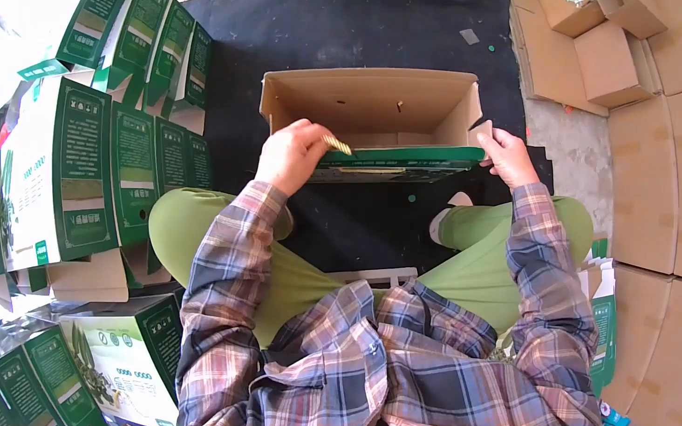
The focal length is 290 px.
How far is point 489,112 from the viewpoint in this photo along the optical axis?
2.432ft

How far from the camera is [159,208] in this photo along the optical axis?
347 millimetres

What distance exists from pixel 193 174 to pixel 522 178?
0.702m

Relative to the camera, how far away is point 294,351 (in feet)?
1.231

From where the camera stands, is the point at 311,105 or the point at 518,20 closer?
the point at 311,105

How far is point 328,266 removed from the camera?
76.8 cm

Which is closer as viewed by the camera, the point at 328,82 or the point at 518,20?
the point at 328,82

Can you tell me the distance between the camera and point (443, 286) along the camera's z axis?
1.401ft

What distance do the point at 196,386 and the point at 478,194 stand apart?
76.5 centimetres

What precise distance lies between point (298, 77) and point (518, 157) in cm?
36.4

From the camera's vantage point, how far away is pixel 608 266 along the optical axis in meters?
0.615

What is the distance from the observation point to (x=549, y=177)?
719mm

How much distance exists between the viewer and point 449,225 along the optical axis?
601mm

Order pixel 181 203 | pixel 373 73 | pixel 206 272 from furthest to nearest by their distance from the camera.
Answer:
pixel 373 73
pixel 181 203
pixel 206 272

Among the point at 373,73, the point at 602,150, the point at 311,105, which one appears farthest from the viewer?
the point at 602,150

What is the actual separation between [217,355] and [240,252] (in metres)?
0.126

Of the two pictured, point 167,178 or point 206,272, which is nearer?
point 206,272

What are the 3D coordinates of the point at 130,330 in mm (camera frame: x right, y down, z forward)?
(-362, 195, 356)

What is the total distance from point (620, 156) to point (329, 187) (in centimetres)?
104.3

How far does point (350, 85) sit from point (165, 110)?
1.702 ft

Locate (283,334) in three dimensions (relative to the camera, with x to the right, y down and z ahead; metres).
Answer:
(-0.088, 0.180, 0.394)

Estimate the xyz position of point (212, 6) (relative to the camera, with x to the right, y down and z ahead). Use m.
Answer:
(-0.483, -0.741, 0.756)

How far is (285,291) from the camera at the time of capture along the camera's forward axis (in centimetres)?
41.8
